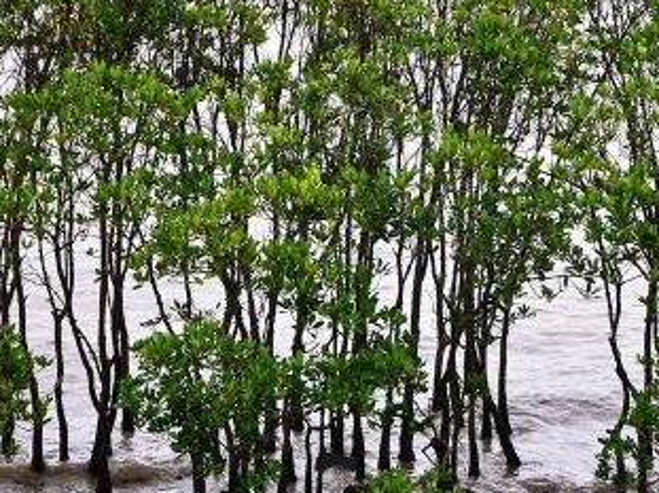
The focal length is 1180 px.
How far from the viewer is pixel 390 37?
10.2m

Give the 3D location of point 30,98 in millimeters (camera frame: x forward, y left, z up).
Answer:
(8883, 2231, 1109)

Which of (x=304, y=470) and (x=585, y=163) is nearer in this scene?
(x=585, y=163)

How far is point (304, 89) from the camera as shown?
9823 millimetres

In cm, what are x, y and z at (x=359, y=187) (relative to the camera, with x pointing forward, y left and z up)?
(894, -23, 45)

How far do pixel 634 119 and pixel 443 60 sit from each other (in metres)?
1.77

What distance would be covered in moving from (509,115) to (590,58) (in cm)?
91

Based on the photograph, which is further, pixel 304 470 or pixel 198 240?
pixel 304 470

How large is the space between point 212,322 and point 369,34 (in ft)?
11.6

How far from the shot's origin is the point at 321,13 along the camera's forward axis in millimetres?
10010

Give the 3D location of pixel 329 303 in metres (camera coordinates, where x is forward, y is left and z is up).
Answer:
(8.55, 0.00, -0.42)

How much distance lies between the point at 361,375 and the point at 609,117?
9.89ft

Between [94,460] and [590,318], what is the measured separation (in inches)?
322

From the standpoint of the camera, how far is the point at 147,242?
8490 millimetres

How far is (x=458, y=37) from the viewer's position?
965 cm

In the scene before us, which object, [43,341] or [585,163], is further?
[43,341]

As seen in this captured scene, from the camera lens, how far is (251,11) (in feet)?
32.2

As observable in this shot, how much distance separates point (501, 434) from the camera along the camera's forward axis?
37.0 ft

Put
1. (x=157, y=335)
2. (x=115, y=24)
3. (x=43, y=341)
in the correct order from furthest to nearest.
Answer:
(x=43, y=341) > (x=115, y=24) > (x=157, y=335)

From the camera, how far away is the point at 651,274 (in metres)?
8.56

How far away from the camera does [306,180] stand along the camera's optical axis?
26.7 feet

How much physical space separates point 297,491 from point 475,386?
2.02 meters

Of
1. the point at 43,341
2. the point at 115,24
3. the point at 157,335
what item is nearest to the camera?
the point at 157,335
